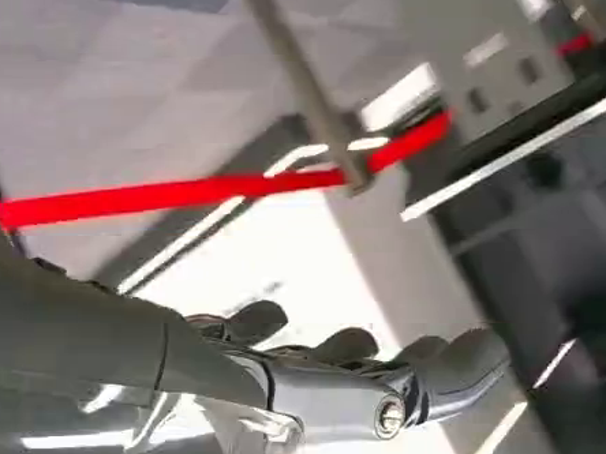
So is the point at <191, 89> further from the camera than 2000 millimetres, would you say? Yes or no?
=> Yes
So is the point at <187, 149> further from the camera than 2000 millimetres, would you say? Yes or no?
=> Yes
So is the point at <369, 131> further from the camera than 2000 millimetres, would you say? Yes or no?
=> Yes
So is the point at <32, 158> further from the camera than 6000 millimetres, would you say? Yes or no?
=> No
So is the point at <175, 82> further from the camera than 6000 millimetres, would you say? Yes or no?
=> No
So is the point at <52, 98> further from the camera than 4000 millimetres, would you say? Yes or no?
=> No
